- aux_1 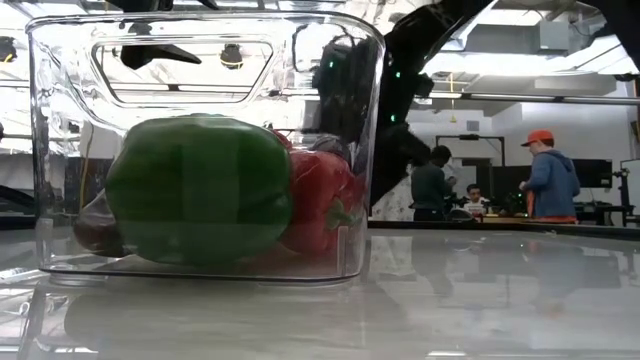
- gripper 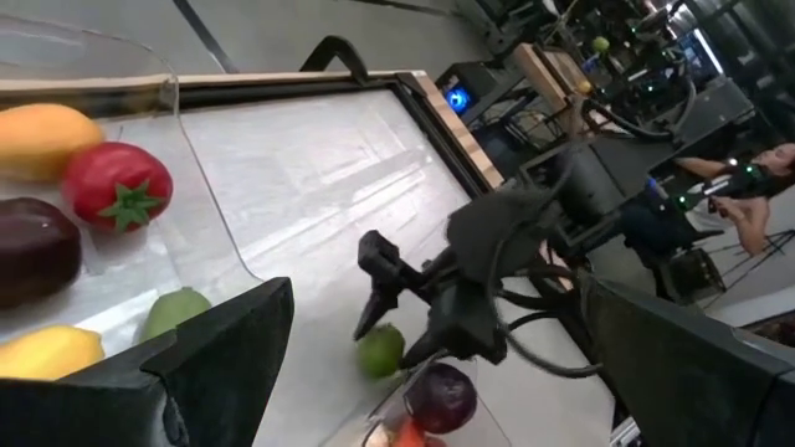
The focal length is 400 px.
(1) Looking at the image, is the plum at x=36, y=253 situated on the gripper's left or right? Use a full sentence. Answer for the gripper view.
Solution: To grasp the plum at x=36, y=253, the jaws have to slide left.
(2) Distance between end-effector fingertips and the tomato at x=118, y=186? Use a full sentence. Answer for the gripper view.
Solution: The Euclidean distance from the gripper fingertips to the tomato at x=118, y=186 is 27.3 cm.
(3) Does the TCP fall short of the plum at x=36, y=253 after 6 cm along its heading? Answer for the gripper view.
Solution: Yes.
